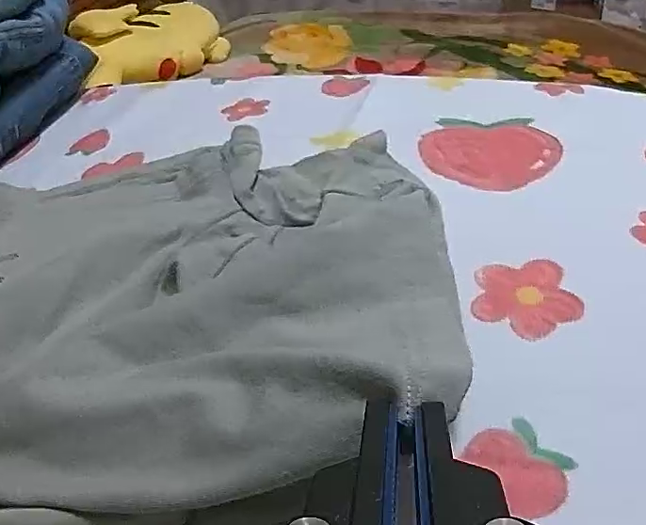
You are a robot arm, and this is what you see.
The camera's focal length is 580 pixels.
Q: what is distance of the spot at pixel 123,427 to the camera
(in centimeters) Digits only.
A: 16.9
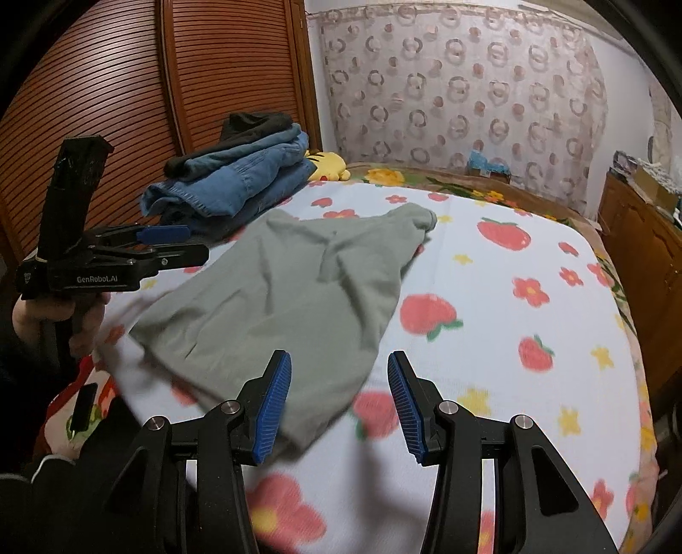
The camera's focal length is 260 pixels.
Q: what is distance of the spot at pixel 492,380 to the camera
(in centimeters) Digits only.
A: 15.9
